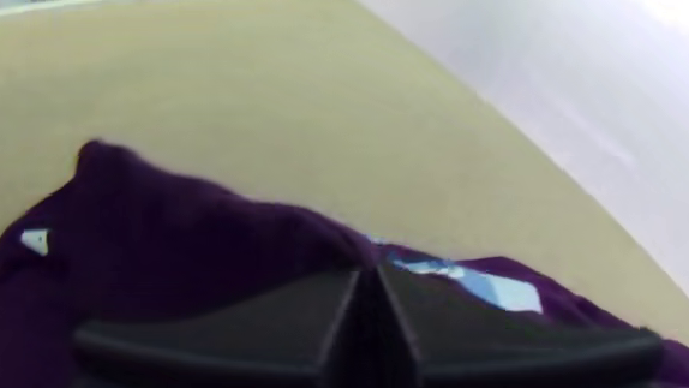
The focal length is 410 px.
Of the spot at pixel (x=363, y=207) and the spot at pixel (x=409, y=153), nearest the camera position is the spot at pixel (x=363, y=207).
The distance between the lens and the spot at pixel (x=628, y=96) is 46.5 cm.
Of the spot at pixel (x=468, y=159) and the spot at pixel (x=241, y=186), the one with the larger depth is the spot at pixel (x=468, y=159).
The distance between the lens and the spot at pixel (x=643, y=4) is 40.5 cm.
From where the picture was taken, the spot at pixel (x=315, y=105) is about 40.8 cm away.
